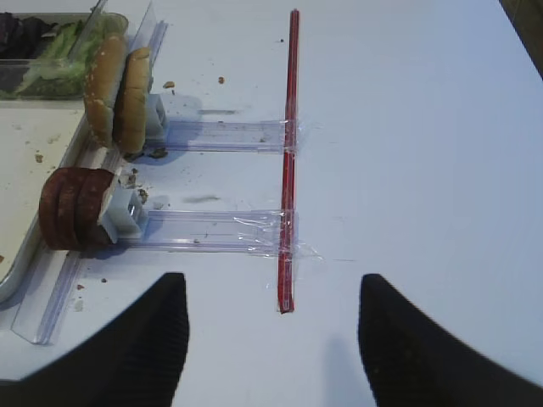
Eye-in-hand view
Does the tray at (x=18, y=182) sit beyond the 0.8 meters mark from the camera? no
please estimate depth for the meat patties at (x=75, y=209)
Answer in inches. 11.3 inches
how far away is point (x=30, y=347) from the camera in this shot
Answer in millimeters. 288 millimeters
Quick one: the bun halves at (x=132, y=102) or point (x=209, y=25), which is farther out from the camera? point (x=209, y=25)
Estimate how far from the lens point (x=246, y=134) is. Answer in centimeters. 40.9 centimeters
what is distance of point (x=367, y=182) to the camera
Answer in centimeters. 36.9 centimeters
